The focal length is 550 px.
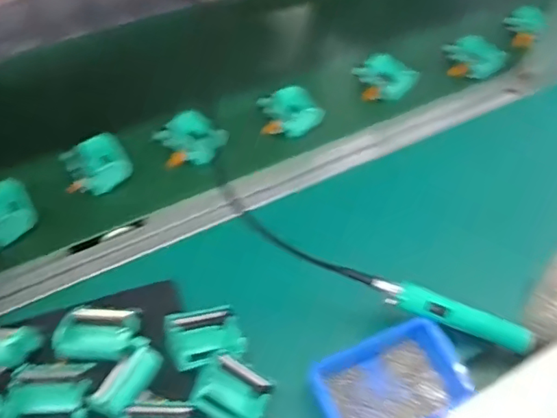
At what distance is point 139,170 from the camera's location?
0.78 meters

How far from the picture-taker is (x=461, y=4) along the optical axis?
49.06 inches

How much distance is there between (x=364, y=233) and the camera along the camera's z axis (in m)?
0.83

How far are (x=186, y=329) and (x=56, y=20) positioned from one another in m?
0.62

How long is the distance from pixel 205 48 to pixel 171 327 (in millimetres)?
654

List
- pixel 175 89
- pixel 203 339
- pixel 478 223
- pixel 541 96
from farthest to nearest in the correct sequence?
pixel 175 89, pixel 541 96, pixel 478 223, pixel 203 339

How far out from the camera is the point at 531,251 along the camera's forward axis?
2.483 feet

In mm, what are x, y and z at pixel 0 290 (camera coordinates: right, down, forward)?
(-323, 94, 659)

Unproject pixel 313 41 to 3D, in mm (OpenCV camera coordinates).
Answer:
(73, -347, 1122)

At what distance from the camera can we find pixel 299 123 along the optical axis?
81.1 centimetres

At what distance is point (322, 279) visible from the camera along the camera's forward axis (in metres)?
0.85

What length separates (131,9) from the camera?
0.99 meters

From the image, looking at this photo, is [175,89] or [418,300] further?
[175,89]

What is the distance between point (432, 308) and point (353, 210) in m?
0.25

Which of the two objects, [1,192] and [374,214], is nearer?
[1,192]

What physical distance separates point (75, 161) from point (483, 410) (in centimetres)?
58.5

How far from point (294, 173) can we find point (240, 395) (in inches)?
13.12

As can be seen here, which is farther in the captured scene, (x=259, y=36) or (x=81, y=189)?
(x=259, y=36)

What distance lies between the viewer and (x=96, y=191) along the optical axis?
74.0 centimetres

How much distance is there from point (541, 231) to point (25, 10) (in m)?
0.86

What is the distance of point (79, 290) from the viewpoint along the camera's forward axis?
2.200ft

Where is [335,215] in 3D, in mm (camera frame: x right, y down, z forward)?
(85, 10, 816)

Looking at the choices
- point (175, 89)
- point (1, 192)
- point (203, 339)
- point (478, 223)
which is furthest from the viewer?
point (175, 89)
